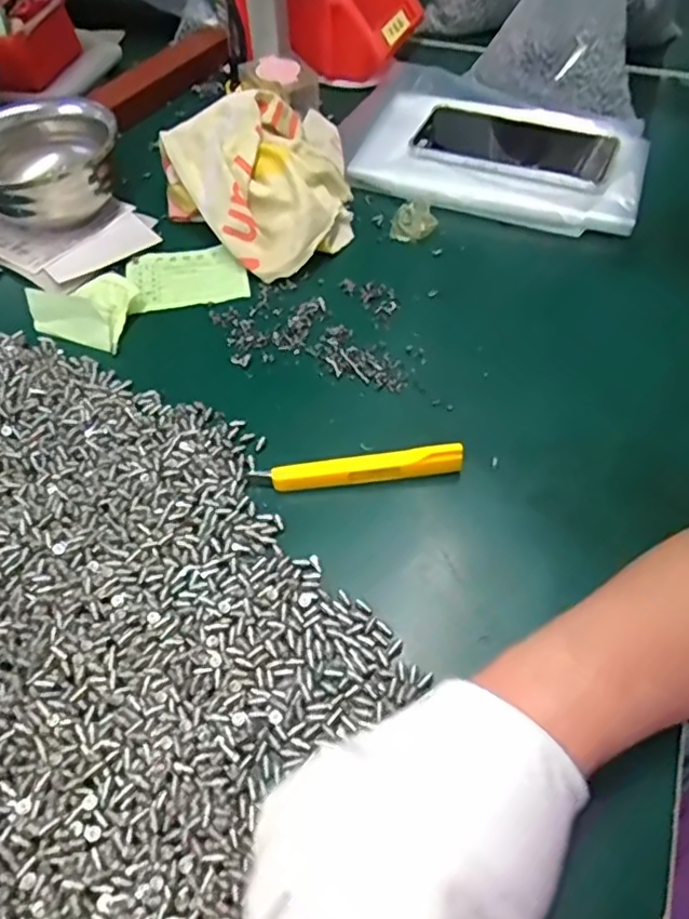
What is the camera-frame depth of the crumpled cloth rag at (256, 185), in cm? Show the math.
Opposite edges: (166, 193), (352, 193)
Physical size parallel to the image plane: about 14.8 cm
Size in pixels = 352 - 166 = 186 px
Focal length: about 650 px
Distance = focal length * physical size / size in pixels = 650 * 14.8 / 186 = 51.7 cm
